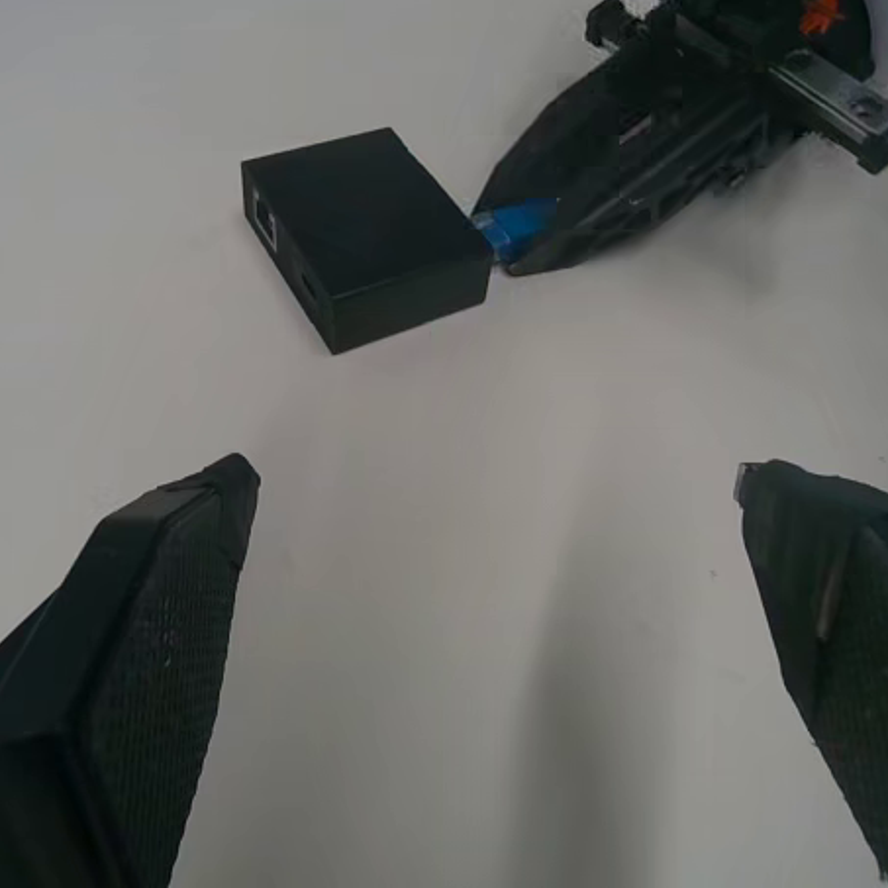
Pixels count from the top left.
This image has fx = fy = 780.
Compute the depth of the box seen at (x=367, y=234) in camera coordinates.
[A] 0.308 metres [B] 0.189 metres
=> [B]
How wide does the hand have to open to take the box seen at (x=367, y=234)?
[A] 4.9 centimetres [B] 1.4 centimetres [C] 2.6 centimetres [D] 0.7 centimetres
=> [A]
